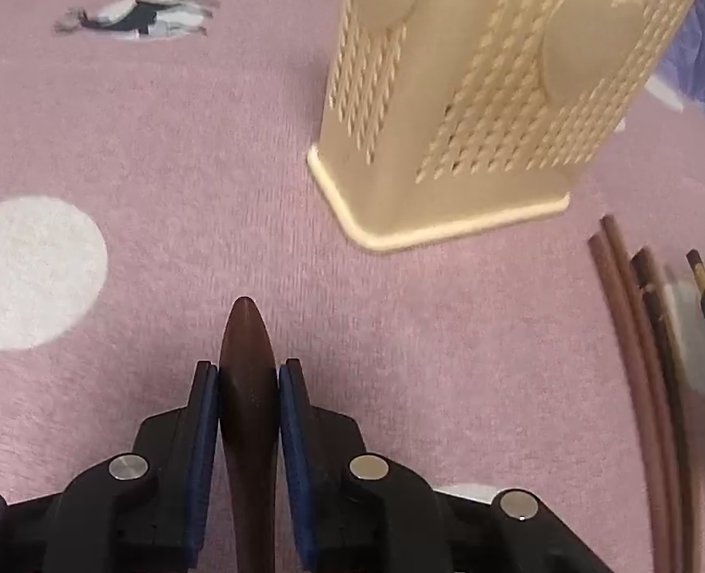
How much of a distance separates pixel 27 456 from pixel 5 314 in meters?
0.052

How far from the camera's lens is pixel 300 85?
24.6 cm

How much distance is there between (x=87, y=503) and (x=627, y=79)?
0.721ft

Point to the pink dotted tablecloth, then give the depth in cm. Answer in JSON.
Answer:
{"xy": [89, 130], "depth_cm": 19.2}

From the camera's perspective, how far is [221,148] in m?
0.204

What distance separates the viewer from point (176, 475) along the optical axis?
7.5cm

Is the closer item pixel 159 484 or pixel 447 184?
pixel 159 484

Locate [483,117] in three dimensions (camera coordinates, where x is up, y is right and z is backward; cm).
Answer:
(5.5, 4.6, -15.3)

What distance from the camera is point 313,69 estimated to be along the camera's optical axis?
0.258 m

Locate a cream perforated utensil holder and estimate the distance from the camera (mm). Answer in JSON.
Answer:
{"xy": [496, 66], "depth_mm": 132}

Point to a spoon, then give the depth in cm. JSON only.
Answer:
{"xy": [252, 466], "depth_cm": 11.1}

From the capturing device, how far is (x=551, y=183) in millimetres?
212

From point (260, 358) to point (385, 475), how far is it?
5.1cm

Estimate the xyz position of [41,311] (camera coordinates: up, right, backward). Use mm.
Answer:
(-10, -103, -141)

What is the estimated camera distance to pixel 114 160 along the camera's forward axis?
0.186m

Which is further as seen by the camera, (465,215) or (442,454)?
(465,215)

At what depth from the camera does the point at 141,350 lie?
5.70 inches

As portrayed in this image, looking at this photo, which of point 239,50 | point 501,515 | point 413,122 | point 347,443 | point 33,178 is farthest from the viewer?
point 239,50

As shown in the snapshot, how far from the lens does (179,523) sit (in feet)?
0.217

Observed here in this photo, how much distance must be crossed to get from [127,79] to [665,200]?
0.341 meters
